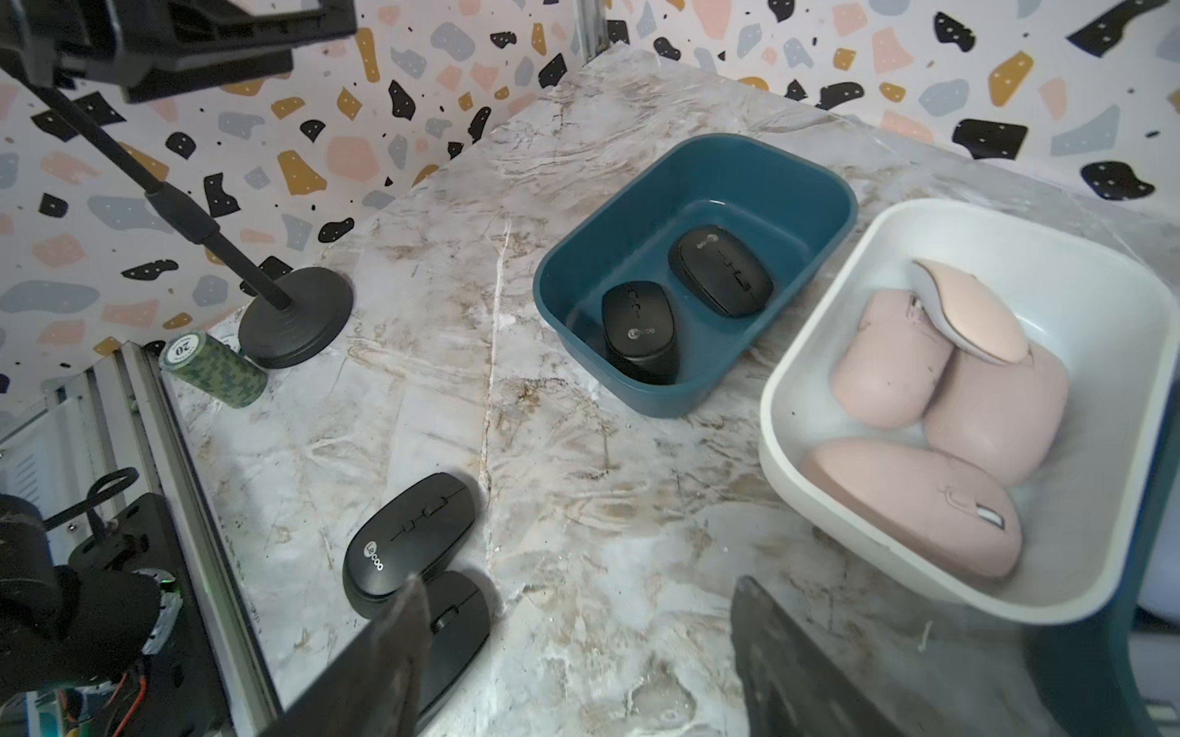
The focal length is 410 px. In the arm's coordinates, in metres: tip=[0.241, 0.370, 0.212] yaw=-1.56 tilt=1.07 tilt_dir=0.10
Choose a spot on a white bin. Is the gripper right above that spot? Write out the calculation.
White bin: pixel (1059, 295)
Spot straight below the gripper: (636, 645)
Error right in the picture ≈ 0.303 m
Error up in the picture ≈ 0.187 m
Picture right, in the arm's axes = (cos(yaw), sin(yaw)) = (cos(-1.56), sin(-1.56)) = (0.011, -1.000)
Picture up, in the arm's axes = (-sin(yaw), cos(yaw)) = (1.000, 0.011)
Move = error right × picture right + error up × picture up = 0.303 × (0.011, -1.000) + 0.187 × (1.000, 0.011) = (0.190, -0.301) m
New position = tip + move = (0.241, 0.370) + (0.190, -0.301) = (0.431, 0.069) m
Distance to move = √(0.190² + (-0.301)²) = 0.356 m
Lined up (within 0.02 m)? 0.356 ≥ 0.02, so no
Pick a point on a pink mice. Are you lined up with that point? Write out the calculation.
Pink mice: pixel (887, 374)
Spot straight below the gripper: (636, 645)
Error right in the picture ≈ 0.178 m
Error up in the picture ≈ 0.140 m
Picture right, in the arm's axes = (cos(yaw), sin(yaw)) = (cos(-1.56), sin(-1.56)) = (0.011, -1.000)
Picture up, in the arm's axes = (-sin(yaw), cos(yaw)) = (1.000, 0.011)
Move = error right × picture right + error up × picture up = 0.178 × (0.011, -1.000) + 0.140 × (1.000, 0.011) = (0.142, -0.176) m
New position = tip + move = (0.241, 0.370) + (0.142, -0.176) = (0.383, 0.194) m
Distance to move = √(0.142² + (-0.176)²) = 0.226 m
Lined up (within 0.02 m)? 0.226 ≥ 0.02, so no
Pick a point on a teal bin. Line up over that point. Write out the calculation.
Teal bin: pixel (731, 182)
Spot straight below the gripper: (636, 645)
Error right in the picture ≈ 0.117 m
Error up in the picture ≈ 0.349 m
Picture right, in the arm's axes = (cos(yaw), sin(yaw)) = (cos(-1.56), sin(-1.56)) = (0.011, -1.000)
Picture up, in the arm's axes = (-sin(yaw), cos(yaw)) = (1.000, 0.011)
Move = error right × picture right + error up × picture up = 0.117 × (0.011, -1.000) + 0.349 × (1.000, 0.011) = (0.350, -0.113) m
New position = tip + move = (0.241, 0.370) + (0.350, -0.113) = (0.591, 0.257) m
Distance to move = √(0.350² + (-0.113)²) = 0.368 m
Lined up before moving (within 0.02 m)? 0.368 ≥ 0.02, so no
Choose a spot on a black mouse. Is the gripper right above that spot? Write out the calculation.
Black mouse: pixel (719, 269)
Spot straight below the gripper: (636, 645)
Error right in the picture ≈ 0.088 m
Error up in the picture ≈ 0.245 m
Picture right, in the arm's axes = (cos(yaw), sin(yaw)) = (cos(-1.56), sin(-1.56)) = (0.011, -1.000)
Picture up, in the arm's axes = (-sin(yaw), cos(yaw)) = (1.000, 0.011)
Move = error right × picture right + error up × picture up = 0.088 × (0.011, -1.000) + 0.245 × (1.000, 0.011) = (0.246, -0.085) m
New position = tip + move = (0.241, 0.370) + (0.246, -0.085) = (0.487, 0.285) m
Distance to move = √(0.246² + (-0.085)²) = 0.260 m
Lined up (within 0.02 m)? 0.260 ≥ 0.02, so no
